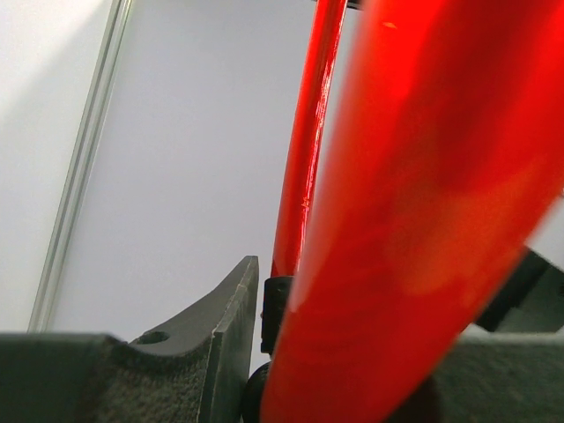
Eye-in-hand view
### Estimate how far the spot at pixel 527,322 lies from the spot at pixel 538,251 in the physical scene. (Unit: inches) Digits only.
23.0

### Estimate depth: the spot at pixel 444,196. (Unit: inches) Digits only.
2.5

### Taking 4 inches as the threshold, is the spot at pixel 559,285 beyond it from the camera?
yep

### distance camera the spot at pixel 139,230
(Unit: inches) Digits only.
31.7

